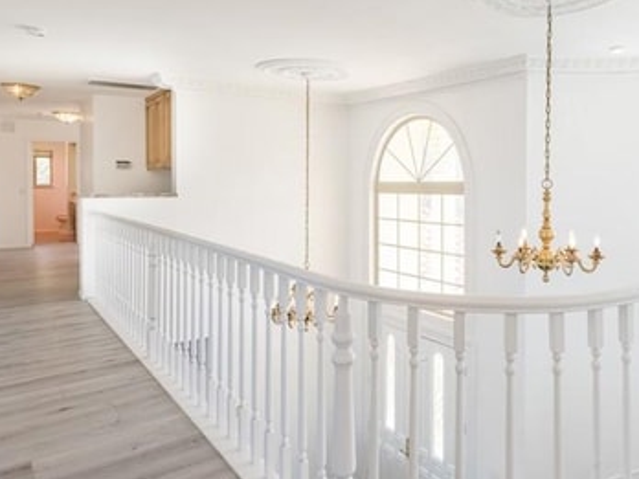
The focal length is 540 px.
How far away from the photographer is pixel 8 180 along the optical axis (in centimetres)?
1011

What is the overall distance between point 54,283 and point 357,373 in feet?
13.1

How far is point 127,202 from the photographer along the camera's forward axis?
19.5ft

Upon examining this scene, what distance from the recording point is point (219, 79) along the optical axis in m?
5.95

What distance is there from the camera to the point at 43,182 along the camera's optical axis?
1302 centimetres

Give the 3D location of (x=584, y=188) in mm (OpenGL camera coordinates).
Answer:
(2387, 460, -4524)

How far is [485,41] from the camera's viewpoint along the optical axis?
395 centimetres

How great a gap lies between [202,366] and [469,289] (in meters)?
3.01

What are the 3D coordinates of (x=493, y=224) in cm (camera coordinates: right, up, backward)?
(163, 14, -483)

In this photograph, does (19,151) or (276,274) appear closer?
(276,274)

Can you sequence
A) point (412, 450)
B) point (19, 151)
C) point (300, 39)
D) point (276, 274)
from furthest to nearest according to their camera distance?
1. point (19, 151)
2. point (300, 39)
3. point (276, 274)
4. point (412, 450)

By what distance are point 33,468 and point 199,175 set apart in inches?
158

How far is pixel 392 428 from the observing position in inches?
207

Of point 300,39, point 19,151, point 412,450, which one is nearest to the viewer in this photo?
point 412,450

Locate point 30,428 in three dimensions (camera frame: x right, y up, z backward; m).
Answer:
(-1.37, -0.90, -2.93)

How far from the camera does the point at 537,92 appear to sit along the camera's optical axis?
440cm

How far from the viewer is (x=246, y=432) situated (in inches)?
99.1

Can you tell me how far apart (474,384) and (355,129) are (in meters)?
3.46

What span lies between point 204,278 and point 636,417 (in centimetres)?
380

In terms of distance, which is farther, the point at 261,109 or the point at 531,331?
the point at 261,109

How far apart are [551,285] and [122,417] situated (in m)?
3.54

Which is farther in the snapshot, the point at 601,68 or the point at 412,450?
the point at 601,68

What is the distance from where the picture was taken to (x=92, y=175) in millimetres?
7154
